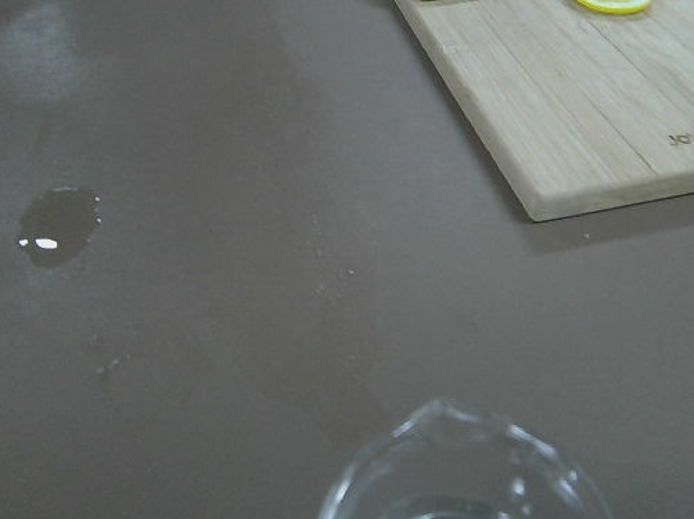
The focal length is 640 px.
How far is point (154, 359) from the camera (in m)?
0.255
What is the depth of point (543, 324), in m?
0.269
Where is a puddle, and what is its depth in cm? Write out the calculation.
Location: (58, 222)
Edge pixels: (28, 254), (92, 191)
Apparent size = √((92 − 28)² + (254 − 191)²) = 90 px
Real size ≈ 4.5 cm
Distance = focal length × real size / apparent size = 640 × 4.5 / 90 = 32.0 cm
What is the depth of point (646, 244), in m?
0.304
